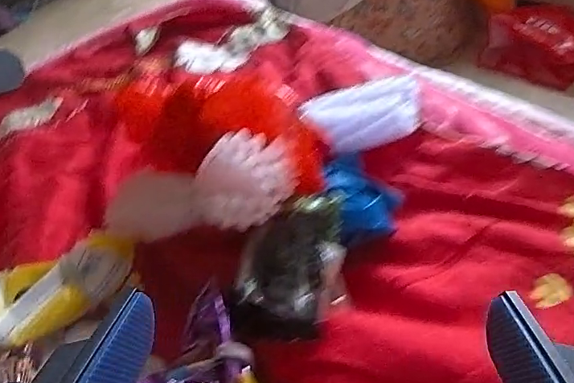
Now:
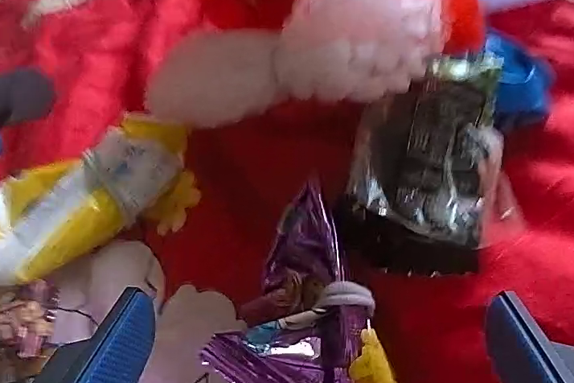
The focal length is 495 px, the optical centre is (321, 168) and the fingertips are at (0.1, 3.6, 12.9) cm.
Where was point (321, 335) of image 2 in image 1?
[218, 378]
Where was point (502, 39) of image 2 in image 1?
[356, 176]
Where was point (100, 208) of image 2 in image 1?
[71, 296]
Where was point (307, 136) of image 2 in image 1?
[214, 249]
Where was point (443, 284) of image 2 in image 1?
[299, 346]
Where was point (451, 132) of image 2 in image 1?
[307, 247]
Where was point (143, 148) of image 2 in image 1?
[102, 254]
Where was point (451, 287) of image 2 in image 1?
[303, 348]
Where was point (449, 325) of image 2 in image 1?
[302, 372]
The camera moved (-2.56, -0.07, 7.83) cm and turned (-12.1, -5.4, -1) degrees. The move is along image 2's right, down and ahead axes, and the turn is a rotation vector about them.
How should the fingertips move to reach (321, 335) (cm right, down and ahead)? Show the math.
Same point in image 1: (218, 378)
Lens distortion: too large to triangulate
Depth by eye ≈ 12.2 cm
Right of the camera ≈ 0.0 cm
Down from the camera ≈ 4.3 cm
From the fingertips = (right, down, depth) - fingertips = (0.0, 4.3, 12.2) - (0.1, 3.6, 12.9) = (-0.1, 0.7, -0.7) cm
Is that point where the fingertips would close? yes
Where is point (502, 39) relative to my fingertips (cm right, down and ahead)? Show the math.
Same point in image 1: (356, 176)
Lens distortion: too large to triangulate
Depth by eye ≈ 17.4 cm
Right of the camera ≈ 6.9 cm
Down from the camera ≈ -4.9 cm
From the fingertips = (right, down, depth) - fingertips = (6.9, -4.9, 17.4) - (0.1, 3.6, 12.9) = (6.8, -8.5, 4.5) cm
Is that point where the fingertips would close? no
